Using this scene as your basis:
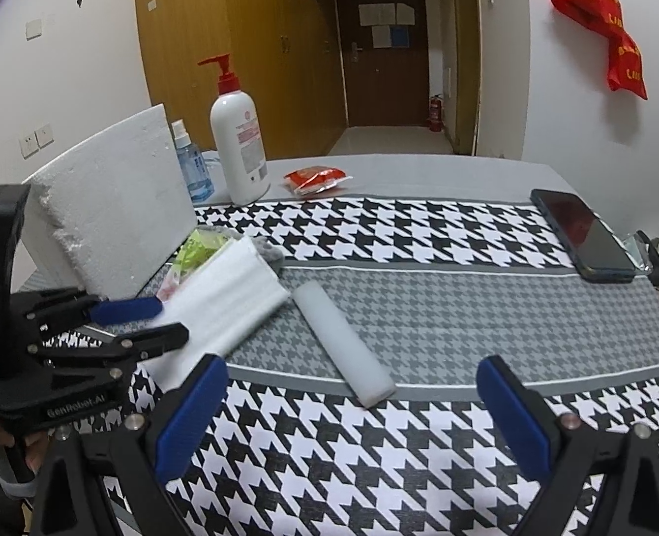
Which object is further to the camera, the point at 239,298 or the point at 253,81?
the point at 253,81

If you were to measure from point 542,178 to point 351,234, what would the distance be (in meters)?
0.32

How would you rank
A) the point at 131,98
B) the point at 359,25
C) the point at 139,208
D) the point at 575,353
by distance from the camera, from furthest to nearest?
the point at 359,25
the point at 131,98
the point at 139,208
the point at 575,353

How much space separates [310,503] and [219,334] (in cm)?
12.5

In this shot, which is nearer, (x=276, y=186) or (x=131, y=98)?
(x=276, y=186)

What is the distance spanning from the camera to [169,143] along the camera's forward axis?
11.10 inches

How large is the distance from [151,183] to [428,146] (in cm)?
294.7

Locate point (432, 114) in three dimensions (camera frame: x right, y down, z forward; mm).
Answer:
(1181, -1812, 3066)

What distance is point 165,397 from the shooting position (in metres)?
0.08

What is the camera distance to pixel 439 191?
0.34m

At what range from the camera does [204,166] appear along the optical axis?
417mm

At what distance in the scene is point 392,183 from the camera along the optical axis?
372 millimetres

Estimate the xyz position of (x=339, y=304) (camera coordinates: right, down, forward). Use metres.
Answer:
(0.007, 0.027, 0.221)

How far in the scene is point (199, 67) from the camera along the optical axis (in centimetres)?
114.1

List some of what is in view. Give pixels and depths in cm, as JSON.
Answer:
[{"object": "white pump bottle", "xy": [240, 147], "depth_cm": 33.4}, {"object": "black phone", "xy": [584, 236], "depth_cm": 22.5}, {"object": "red packet", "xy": [314, 180], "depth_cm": 35.3}, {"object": "small blue spray bottle", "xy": [191, 167], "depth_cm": 39.6}]

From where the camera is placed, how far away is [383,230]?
28.9 cm

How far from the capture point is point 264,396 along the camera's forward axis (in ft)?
0.56

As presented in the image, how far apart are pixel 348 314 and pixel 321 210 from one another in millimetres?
158
